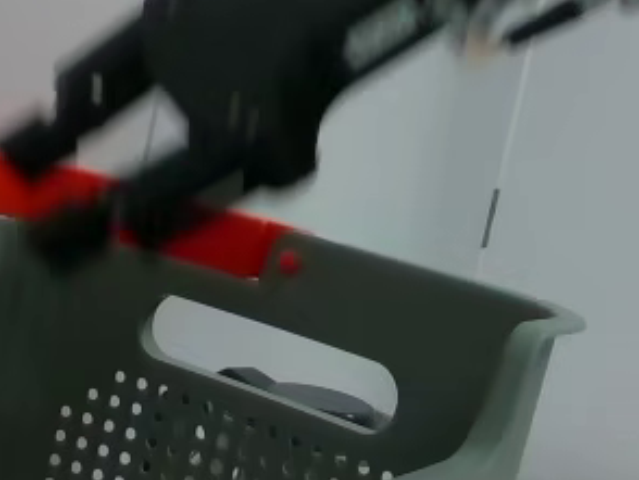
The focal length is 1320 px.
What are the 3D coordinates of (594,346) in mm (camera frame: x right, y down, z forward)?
(187, 73, 903)

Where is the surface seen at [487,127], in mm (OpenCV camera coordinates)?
(115, -77, 909)

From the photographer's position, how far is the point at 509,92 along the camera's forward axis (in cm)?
92.4

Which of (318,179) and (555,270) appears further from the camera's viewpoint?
(555,270)

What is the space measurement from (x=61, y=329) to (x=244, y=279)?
0.085m

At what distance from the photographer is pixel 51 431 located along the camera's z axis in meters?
0.530

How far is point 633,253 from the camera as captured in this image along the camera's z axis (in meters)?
0.890

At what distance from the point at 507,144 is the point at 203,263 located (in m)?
0.461

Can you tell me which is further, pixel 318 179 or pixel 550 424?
pixel 550 424

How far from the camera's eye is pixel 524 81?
0.922 meters

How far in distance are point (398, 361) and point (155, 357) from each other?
0.110 meters

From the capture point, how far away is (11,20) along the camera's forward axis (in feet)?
1.732

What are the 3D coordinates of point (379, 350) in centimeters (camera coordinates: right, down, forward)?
(2.1, 3.9, 46.0)

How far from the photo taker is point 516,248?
92.7 centimetres

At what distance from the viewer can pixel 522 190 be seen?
0.924 m

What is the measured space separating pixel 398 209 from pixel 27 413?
35.4cm

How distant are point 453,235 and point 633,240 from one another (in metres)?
0.120

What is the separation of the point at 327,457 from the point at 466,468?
136 mm

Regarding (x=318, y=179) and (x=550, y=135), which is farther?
(x=550, y=135)

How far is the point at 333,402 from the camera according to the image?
0.531 metres

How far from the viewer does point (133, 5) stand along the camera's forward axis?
1.921 feet
